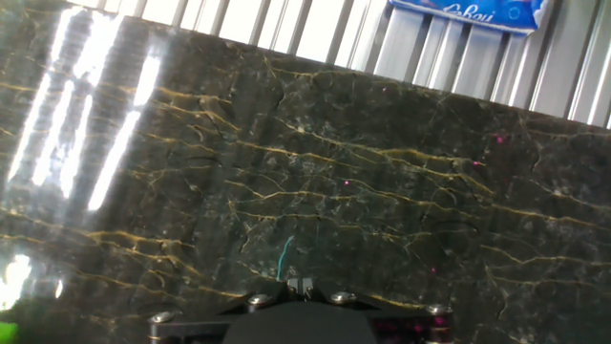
**Question:** Report the depth value at the surface at [444, 118]. Roughly is fine. Write numbers in words.
**Answer:** Forty-three centimetres

**Question:** Say the depth of the surface at [571, 251]. Roughly is fine. Write numbers in words.
**Answer:** Forty-two centimetres

**Question:** What's the distance from my viewpoint to the surface at [307, 230]? Roughly is fine. Write numbers in words.
**Answer:** Forty-three centimetres

